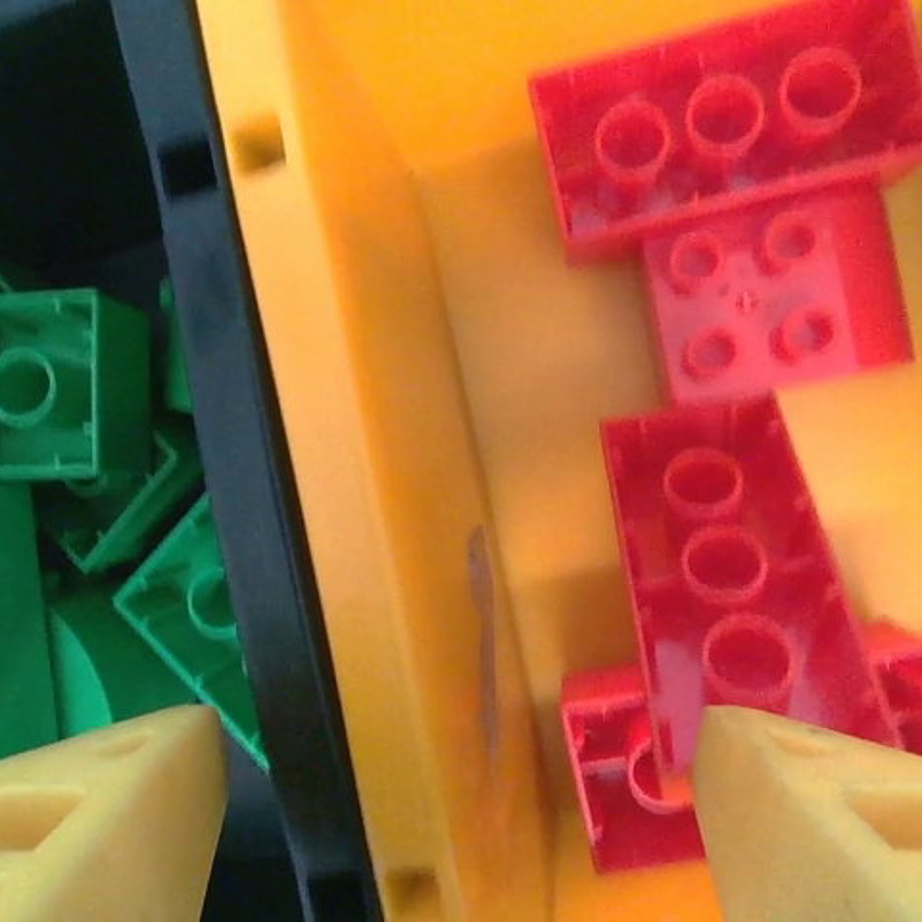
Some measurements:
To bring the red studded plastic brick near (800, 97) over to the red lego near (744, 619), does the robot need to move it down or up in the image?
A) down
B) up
A
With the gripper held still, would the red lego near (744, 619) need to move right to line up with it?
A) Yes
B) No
B
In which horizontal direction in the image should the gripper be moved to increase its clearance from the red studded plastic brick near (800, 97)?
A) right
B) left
B
